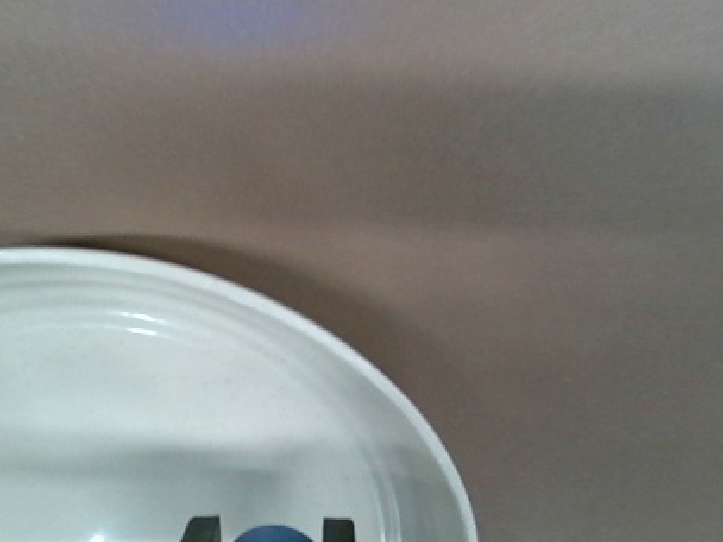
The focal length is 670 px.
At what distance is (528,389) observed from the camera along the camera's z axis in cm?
17.7

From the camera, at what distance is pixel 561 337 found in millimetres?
172

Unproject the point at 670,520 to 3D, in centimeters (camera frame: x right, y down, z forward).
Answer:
(9.1, 7.4, 19.8)

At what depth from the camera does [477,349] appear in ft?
0.560

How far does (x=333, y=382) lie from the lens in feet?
0.516

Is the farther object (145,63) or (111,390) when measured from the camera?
(111,390)

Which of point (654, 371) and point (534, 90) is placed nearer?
point (534, 90)

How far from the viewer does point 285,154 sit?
0.148 meters

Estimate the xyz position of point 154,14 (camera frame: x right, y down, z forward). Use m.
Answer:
(-0.042, -0.052, 0.136)

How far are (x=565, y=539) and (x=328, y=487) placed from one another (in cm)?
7.5

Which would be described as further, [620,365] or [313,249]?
[620,365]

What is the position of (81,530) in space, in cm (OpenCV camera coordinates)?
(-7.6, 7.1, 17.2)

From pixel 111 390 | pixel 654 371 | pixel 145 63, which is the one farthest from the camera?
pixel 654 371

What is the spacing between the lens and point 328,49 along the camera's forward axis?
142mm

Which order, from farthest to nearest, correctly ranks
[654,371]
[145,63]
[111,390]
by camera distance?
[654,371], [111,390], [145,63]

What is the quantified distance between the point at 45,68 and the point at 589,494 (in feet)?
0.580

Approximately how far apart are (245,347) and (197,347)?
12 mm

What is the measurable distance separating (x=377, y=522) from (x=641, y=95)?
12.3cm

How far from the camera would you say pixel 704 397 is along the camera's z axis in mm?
184

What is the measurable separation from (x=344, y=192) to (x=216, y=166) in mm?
29

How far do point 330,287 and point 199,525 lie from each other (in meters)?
0.063

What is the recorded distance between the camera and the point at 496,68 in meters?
0.148

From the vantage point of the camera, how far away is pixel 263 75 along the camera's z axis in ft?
0.466
